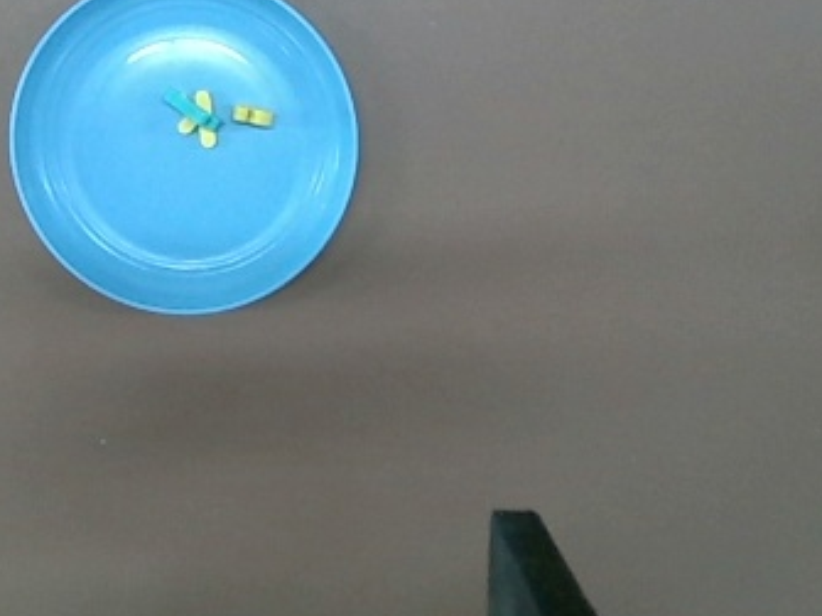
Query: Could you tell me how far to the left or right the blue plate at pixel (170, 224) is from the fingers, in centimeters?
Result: Probably 5.1 centimeters to the left.
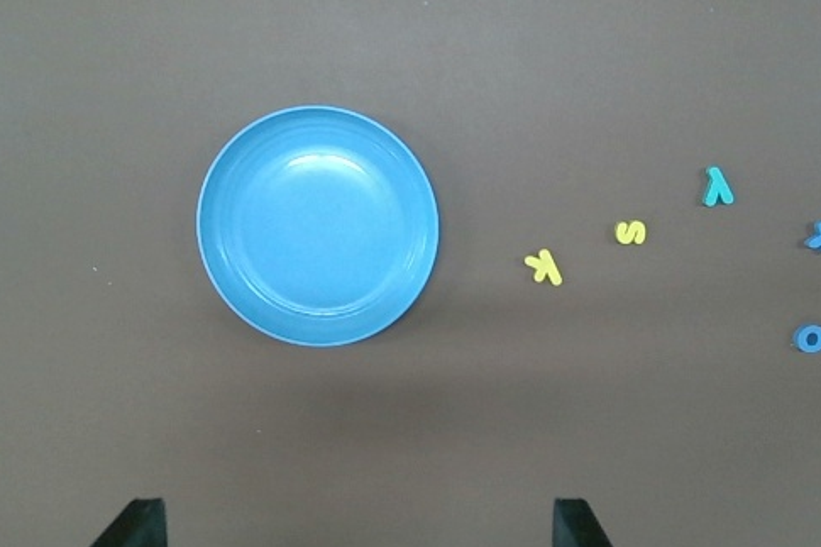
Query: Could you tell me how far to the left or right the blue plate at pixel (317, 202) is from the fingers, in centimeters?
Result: Probably 6.2 centimeters to the left.
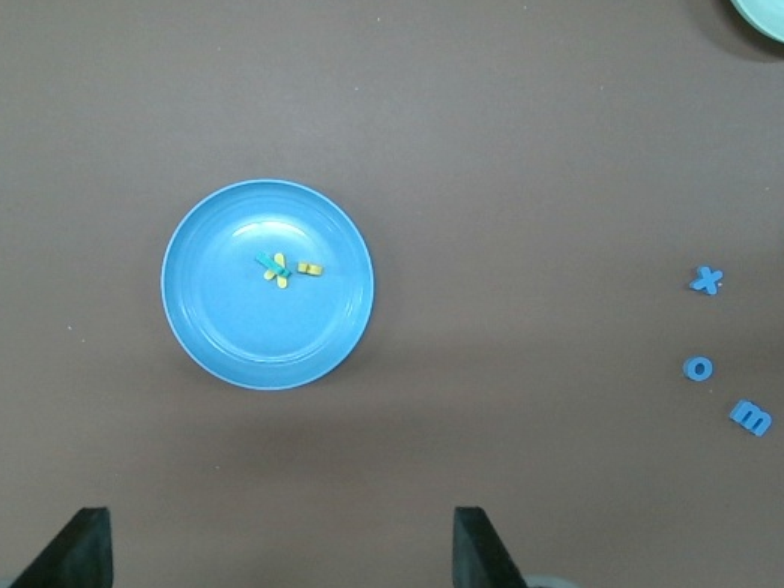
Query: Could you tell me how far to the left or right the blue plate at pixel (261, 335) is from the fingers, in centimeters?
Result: Probably 4.8 centimeters to the left.
